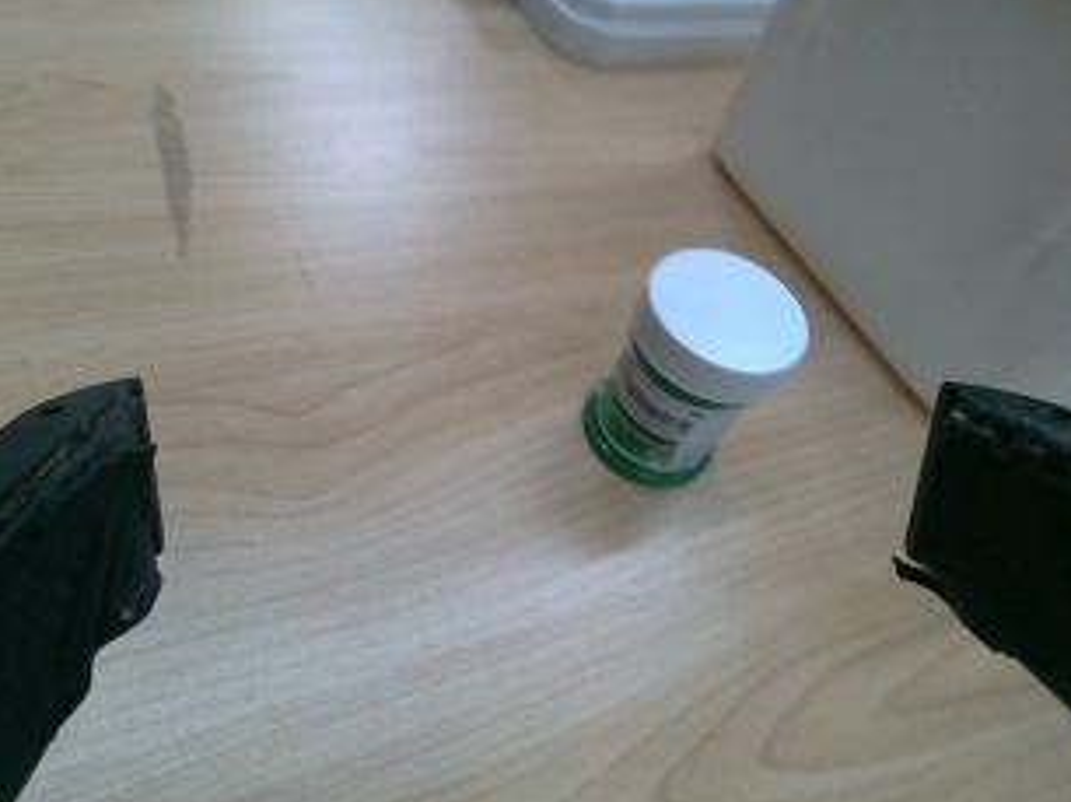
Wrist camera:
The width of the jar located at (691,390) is 3.2 cm.
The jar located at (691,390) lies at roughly 17.8 cm from the camera.
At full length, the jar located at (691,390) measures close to 6.3 cm.
